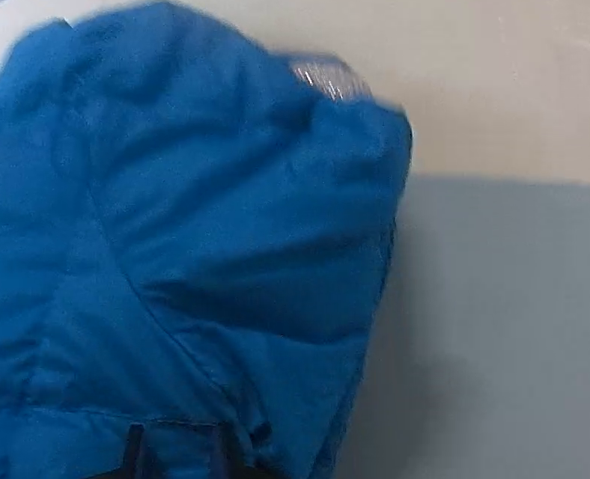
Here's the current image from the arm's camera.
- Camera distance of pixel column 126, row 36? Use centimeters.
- 17.9 centimeters
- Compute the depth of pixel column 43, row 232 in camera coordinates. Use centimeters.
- 14.3 centimeters
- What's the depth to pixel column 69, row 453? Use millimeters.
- 105 millimeters
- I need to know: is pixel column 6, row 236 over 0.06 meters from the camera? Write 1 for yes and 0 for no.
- 1
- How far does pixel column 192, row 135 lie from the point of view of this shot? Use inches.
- 6.0 inches
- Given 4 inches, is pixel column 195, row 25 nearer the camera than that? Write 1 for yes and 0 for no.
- 0
